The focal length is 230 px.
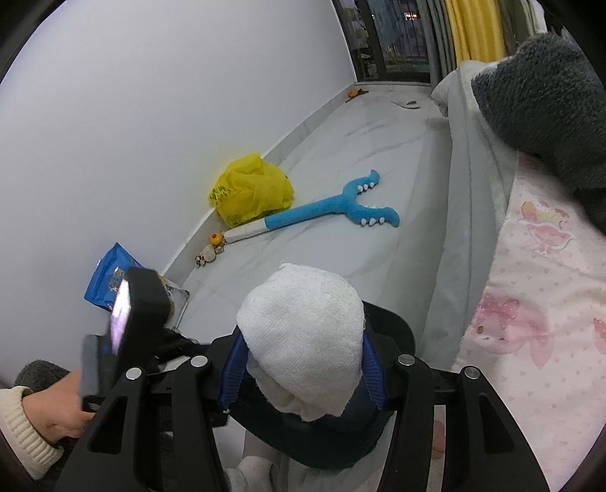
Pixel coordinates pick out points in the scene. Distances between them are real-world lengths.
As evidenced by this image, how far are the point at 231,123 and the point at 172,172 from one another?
0.344 m

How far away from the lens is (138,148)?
22.87 inches

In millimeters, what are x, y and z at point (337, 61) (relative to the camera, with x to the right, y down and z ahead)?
(278, -1534, 1344)

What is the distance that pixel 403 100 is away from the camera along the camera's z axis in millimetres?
1291

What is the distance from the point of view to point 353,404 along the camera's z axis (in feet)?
1.399

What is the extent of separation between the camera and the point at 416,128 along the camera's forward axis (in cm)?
102.0

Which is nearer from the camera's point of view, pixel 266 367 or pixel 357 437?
pixel 266 367

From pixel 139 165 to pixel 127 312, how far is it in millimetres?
754

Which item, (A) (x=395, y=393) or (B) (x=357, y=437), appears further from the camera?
(B) (x=357, y=437)

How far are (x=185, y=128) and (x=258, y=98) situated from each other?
1.385 feet

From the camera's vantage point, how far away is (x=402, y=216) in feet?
2.332

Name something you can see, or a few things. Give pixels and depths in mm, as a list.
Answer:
- bin [394, 326]: 277 mm
- white cloth wad [303, 337]: 94 mm

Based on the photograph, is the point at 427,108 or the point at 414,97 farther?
the point at 414,97

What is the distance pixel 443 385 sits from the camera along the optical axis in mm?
62

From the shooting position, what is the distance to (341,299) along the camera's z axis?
105 millimetres

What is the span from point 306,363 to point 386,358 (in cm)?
3.3

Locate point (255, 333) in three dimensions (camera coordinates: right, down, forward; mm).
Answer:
(-20, 34, 95)

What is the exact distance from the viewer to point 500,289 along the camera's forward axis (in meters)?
0.110
